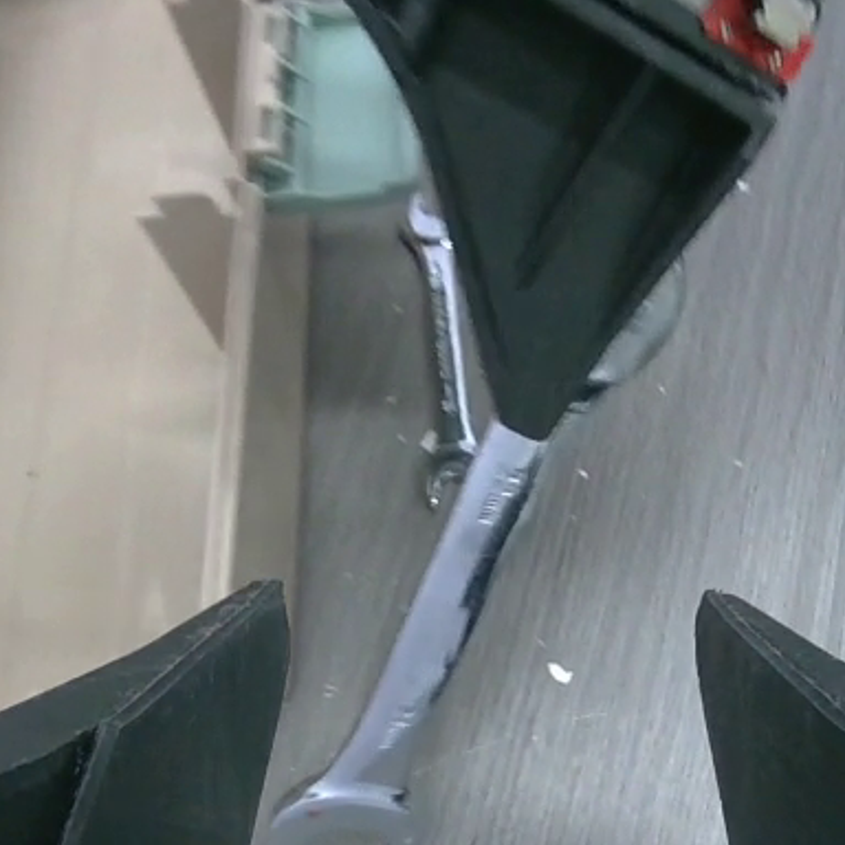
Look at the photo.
[INFO] gripper tip distance to the wrench at (425, 232): 28.3 centimeters.
